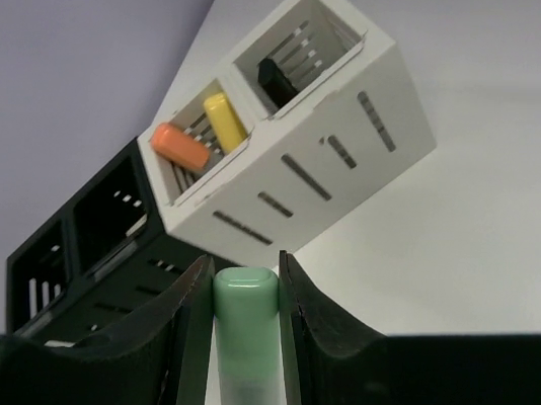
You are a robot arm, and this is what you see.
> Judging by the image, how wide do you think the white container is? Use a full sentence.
The real-world width of the white container is close to 18.7 cm.
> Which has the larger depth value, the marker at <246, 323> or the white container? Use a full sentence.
Out of the marker at <246, 323> and the white container, the one further from the camera is the white container.
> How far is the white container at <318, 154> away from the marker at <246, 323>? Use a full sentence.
The distance from the white container at <318, 154> to the marker at <246, 323> is 16.1 cm.
